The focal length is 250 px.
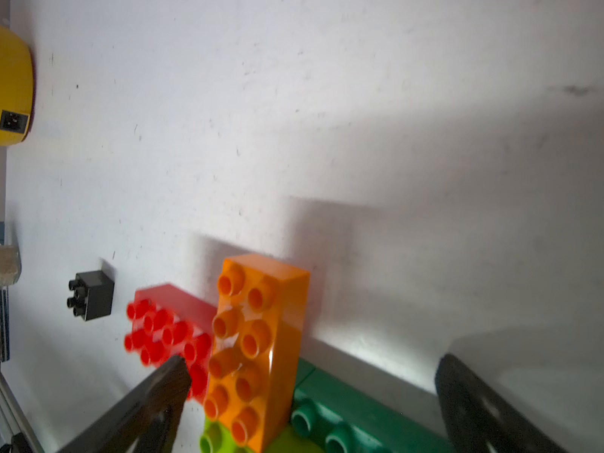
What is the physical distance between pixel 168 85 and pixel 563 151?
0.226m

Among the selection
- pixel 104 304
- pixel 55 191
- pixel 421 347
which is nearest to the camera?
pixel 421 347

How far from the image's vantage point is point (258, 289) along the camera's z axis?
0.322ft

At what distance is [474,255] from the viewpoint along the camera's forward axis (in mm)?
91

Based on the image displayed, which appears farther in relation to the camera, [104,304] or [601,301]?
[104,304]

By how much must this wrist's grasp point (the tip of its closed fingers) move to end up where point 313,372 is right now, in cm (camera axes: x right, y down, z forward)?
(0.1, 1.6, 2.7)

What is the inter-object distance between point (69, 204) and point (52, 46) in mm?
200

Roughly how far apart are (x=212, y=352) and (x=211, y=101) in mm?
137

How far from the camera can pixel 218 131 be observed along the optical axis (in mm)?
161

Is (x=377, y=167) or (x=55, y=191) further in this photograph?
(x=55, y=191)

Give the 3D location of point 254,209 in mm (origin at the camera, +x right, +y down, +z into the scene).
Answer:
(-26, -9, 145)

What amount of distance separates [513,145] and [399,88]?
0.046 meters

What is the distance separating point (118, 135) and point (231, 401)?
23.7cm

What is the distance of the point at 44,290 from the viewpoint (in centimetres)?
35.9

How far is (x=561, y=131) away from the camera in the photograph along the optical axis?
77mm

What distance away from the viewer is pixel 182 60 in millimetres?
181

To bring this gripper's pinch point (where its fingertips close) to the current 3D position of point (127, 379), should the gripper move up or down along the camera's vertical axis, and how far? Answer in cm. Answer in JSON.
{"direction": "down", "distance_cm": 7.8}

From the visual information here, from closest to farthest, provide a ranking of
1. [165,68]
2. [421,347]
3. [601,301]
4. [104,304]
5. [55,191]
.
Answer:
1. [601,301]
2. [421,347]
3. [165,68]
4. [104,304]
5. [55,191]

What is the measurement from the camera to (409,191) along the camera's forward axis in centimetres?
10.2

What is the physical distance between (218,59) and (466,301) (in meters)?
0.180

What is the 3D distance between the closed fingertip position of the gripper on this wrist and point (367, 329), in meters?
0.032

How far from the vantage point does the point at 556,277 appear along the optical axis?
7.9 centimetres

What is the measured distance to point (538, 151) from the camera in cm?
8.0

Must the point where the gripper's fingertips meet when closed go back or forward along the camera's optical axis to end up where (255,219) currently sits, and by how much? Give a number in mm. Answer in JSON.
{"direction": "forward", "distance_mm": 49}

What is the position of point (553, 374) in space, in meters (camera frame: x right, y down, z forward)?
(0.082, 0.045, 0.080)

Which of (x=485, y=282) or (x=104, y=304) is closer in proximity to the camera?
(x=485, y=282)

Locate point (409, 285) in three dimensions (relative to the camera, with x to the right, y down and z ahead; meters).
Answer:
(0.044, 0.023, 0.103)
